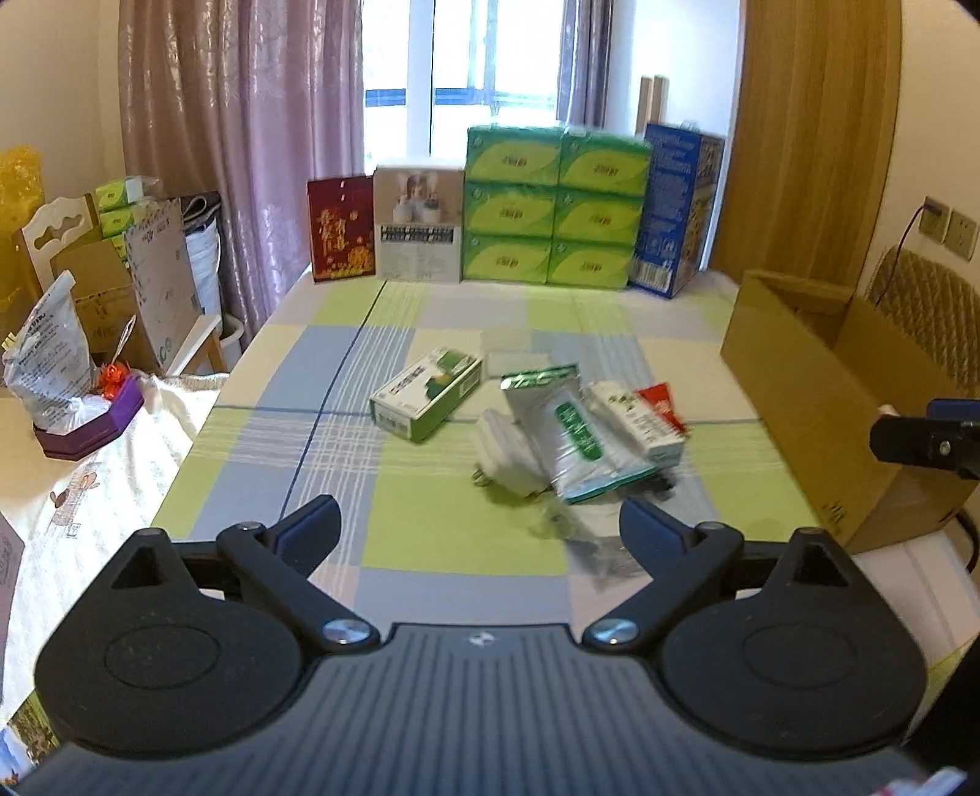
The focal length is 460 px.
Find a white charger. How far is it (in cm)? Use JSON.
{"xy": [509, 463], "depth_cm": 33.0}
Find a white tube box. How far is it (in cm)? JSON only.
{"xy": [637, 420], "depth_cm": 38.6}
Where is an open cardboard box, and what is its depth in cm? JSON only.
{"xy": [815, 392], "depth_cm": 35.3}
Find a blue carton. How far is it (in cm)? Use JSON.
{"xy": [674, 209], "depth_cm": 61.2}
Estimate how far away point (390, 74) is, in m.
1.372
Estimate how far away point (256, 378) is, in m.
0.475
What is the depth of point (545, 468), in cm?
34.7
